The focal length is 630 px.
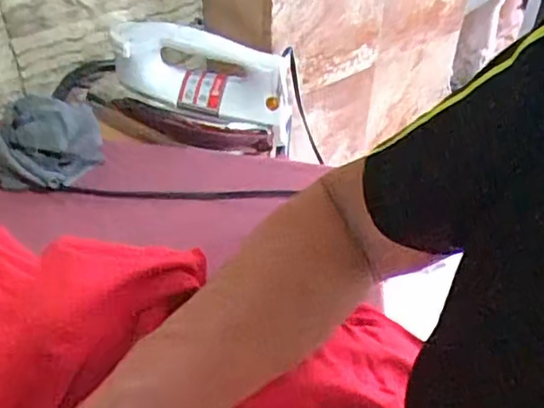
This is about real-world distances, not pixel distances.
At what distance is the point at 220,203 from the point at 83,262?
264mm

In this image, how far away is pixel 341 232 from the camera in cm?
37.0

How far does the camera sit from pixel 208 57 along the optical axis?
733mm

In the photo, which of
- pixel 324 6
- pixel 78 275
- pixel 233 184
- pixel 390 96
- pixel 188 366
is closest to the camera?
pixel 188 366

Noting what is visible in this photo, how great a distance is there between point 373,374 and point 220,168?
341 millimetres

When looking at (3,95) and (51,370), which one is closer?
(51,370)

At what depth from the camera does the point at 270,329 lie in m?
0.332

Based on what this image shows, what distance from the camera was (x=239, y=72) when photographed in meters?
0.734

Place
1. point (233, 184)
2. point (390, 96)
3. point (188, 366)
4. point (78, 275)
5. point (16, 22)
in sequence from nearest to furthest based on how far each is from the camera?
point (188, 366) < point (78, 275) < point (233, 184) < point (16, 22) < point (390, 96)

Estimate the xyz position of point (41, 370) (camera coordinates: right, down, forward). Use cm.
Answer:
(-12.0, 8.7, 33.6)

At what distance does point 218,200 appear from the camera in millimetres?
636

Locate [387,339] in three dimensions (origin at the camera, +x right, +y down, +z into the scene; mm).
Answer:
(78, 92, 425)

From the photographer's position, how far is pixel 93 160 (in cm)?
62.2

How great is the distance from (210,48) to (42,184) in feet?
0.766

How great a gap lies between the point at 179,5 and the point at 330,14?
208 millimetres

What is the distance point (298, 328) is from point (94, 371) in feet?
0.360

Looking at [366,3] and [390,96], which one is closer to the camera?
[366,3]

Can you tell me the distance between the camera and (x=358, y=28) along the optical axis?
897 millimetres

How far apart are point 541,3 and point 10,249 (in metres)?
1.288

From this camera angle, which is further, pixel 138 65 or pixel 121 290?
pixel 138 65

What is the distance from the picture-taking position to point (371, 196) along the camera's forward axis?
36.1 centimetres

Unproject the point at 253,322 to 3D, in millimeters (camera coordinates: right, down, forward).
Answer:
(-9, 61, 322)

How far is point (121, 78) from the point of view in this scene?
0.716 metres
